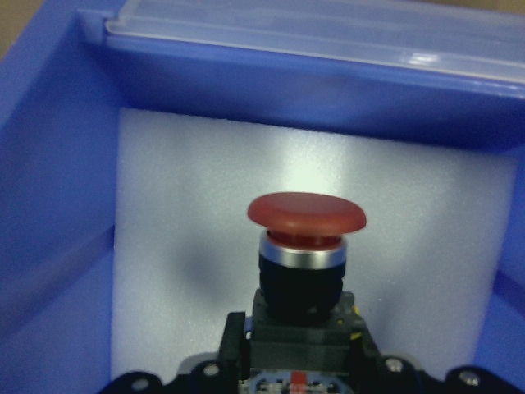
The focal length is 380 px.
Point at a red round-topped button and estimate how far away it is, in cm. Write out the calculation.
Location: (299, 219)
Edges: (248, 216), (365, 223)
Size in the image = √((365 − 248)² + (223 − 216)²) = 117 px
Physical size ≈ 4.3 cm
Depth = focal length × physical size ÷ size in the image = 380 × 4.3 ÷ 117 = 14.0 cm
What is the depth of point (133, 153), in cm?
16.4
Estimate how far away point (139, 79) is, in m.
0.14
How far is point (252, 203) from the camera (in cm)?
13.9
